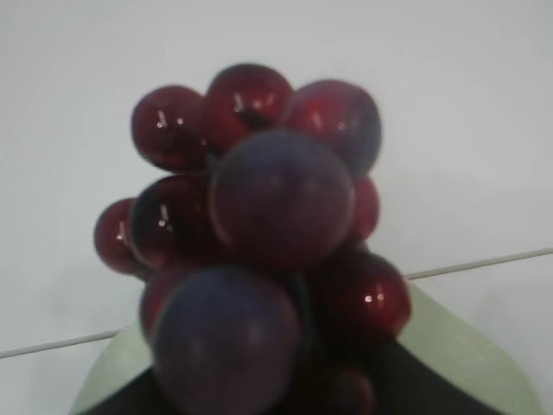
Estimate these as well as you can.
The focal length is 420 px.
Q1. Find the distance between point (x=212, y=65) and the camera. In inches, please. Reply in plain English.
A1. The depth is 18.0 inches.

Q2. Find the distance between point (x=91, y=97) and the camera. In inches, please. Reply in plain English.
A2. The depth is 17.1 inches.

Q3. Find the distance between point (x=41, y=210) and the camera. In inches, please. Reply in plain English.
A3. The depth is 13.4 inches.

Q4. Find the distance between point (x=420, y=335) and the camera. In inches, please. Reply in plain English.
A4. The depth is 8.4 inches.

